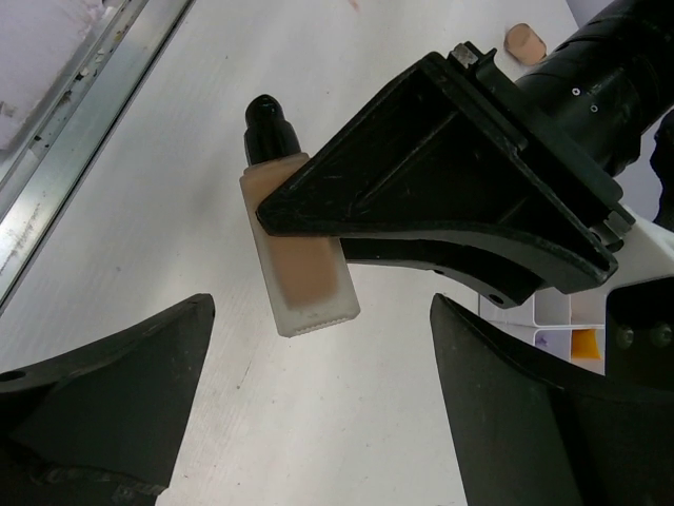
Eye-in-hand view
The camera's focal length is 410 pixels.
<question>Where along the depth axis is point <251, 365>, counting from the camera in inches?</question>
<answer>About 12.4 inches.</answer>
<question>does point <172, 133> sit further than 5 inches away from the lens
(Y/N)</question>
<answer>Y.</answer>
<question>What is the Euclidean distance between point <474, 359> and point <251, 365> in inches?</question>
<answer>I'd say 9.5 inches.</answer>
<question>From the camera, how far is point <211, 222> in inches?</question>
<answer>Point <211, 222> sits about 11.6 inches away.</answer>
<question>I need to know which of point <102, 80> and point <281, 35> is farther from the camera.</question>
<answer>I'd go with point <281, 35>.</answer>
